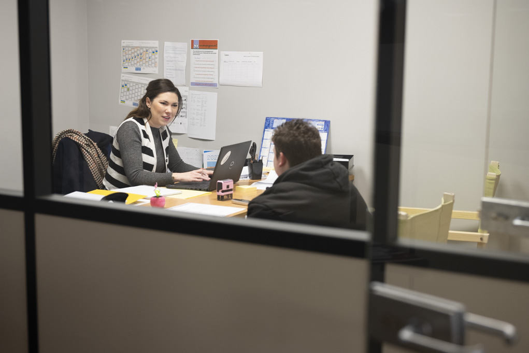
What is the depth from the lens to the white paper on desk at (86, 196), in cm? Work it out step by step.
Opposite edges: (65, 195), (101, 200)
Physical span parallel to the image plane ≈ 14.6 cm
Span in pixels = sqrt((101 - 65)^2 + (200 - 195)^2) = 36 px
Focal length ≈ 470 px
Distance = focal length * physical span / span in pixels = 470 * 14.6 / 36 = 190.6 cm
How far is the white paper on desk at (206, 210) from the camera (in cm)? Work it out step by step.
Opposite edges: (167, 209), (244, 209)
Physical span parallel to the image plane ≈ 35.0 cm
Span in pixels = 244 - 167 = 77 px
Distance = focal length * physical span / span in pixels = 470 * 35.0 / 77 = 213.6 cm
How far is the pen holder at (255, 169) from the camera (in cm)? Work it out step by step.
Opposite edges: (255, 160), (255, 180)
Physical span parallel to the image plane ≈ 12.4 cm
Span in pixels = 180 - 160 = 20 px
Distance = focal length * physical span / span in pixels = 470 * 12.4 / 20 = 291.4 cm
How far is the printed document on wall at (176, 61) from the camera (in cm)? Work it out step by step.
Opposite edges: (178, 42), (176, 86)
Physical span parallel to the image plane ≈ 37.2 cm
Span in pixels = sqrt((178 - 176)^2 + (86 - 42)^2) = 44 px
Distance = focal length * physical span / span in pixels = 470 * 37.2 / 44 = 397.4 cm
